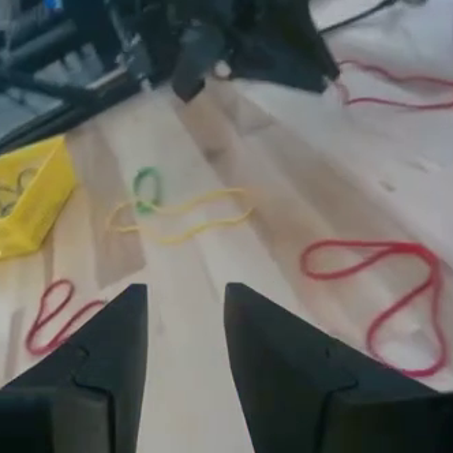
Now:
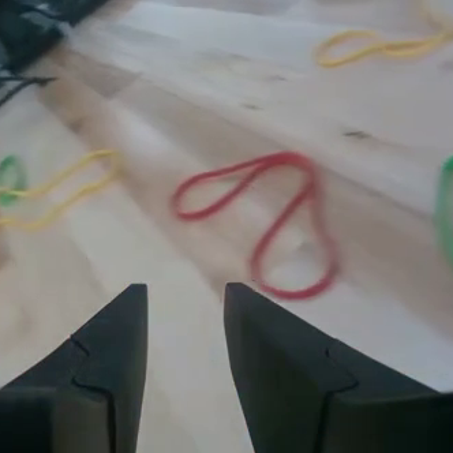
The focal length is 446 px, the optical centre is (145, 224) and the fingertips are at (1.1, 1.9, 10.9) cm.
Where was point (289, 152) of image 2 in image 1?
[419, 243]
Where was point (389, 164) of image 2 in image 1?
out of view
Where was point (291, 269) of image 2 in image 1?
[403, 349]
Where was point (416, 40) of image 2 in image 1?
out of view
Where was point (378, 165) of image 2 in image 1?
out of view
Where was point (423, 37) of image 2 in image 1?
out of view
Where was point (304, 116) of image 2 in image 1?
[439, 213]
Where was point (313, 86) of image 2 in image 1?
out of view
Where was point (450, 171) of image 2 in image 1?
out of view
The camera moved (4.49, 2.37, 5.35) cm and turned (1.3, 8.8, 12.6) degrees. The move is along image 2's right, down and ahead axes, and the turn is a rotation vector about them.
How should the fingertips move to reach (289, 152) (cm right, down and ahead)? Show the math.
In image 1: (419, 243)
Lens distortion: small
Corrected for the turn = (419, 243) rotated by (-1.3, -8.8, -12.6) degrees = (331, 203)
Shift in y = 203 − 152 = 51 px
Pixels from centre = 203 − 224 = -21 px
Depth = (focal length × move down − pixels from centre × move ahead) / shift = (446 × 2.37 − (-21) × 5.35) / 51 = (1057.02 − (-112.35)) / 51 = 1169.37 / 51 = 22.9 cm
Right of the camera = (x − centre x) × depth / focal length = (289 − 145) × 22.9 / 446 = 7.4 cm
Down from the camera = (y − centre y) × depth / focal length = (152 − 224) × 22.9 / 446 = -3.7 cm
Offset = (right, down, depth) − fingertips = (7.4, -3.7, 22.9) − (1.1, 1.9, 10.9) = (6.3, -5.6, 12.0) cm
If I closed now, would that point be between the fingertips? no
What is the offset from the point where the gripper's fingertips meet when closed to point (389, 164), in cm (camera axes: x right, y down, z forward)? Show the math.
In image 1: out of view, so can't triangulate
Estimated depth ≈ 19.3 cm
Right of the camera = (x − centre x) × depth / focal length = (389 − 145) × 19.3 / 446 = 10.6 cm
Down from the camera = (y − centre y) × depth / focal length = (164 − 224) × 19.3 / 446 = -2.6 cm
Offset = (right, down, depth) − fingertips = (10.6, -2.6, 19.3) − (1.1, 1.9, 10.9) = (9.5, -4.5, 8.4) cm
If I closed now, would that point be between the fingertips? no
